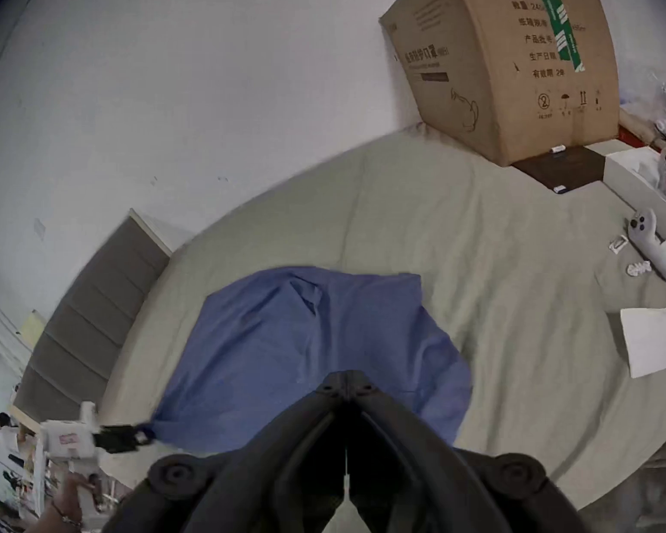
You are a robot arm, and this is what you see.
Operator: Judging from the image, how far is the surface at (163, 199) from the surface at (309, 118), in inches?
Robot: 33.4
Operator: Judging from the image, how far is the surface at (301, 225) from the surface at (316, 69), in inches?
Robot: 26.6
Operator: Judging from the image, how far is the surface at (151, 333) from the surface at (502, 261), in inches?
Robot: 38.3
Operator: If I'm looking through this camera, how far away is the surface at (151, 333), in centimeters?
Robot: 67.1
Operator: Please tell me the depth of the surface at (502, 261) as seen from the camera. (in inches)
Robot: 11.7
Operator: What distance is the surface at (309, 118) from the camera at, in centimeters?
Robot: 89.5
